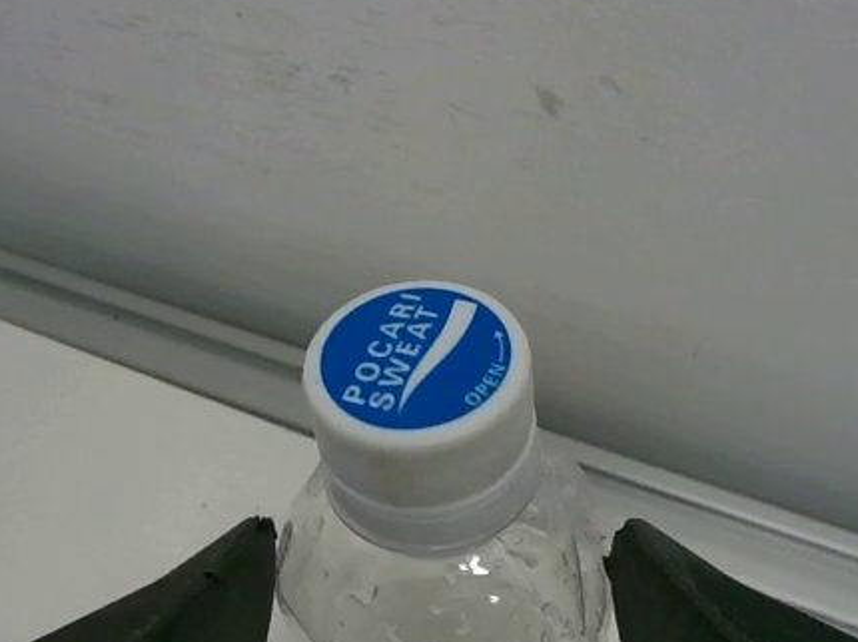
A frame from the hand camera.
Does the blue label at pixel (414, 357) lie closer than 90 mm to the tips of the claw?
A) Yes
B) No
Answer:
A
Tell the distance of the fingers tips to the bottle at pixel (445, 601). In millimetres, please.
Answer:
18 mm
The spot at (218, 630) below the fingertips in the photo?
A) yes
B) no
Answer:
A
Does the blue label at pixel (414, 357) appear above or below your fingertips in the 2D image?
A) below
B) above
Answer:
B
